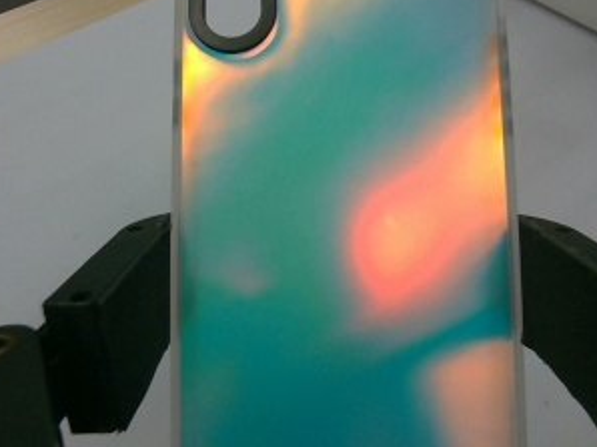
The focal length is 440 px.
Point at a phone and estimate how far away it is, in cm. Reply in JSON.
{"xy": [343, 343], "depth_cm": 7.7}
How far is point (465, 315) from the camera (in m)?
0.080
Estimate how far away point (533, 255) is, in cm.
8.3
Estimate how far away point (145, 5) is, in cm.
32.7
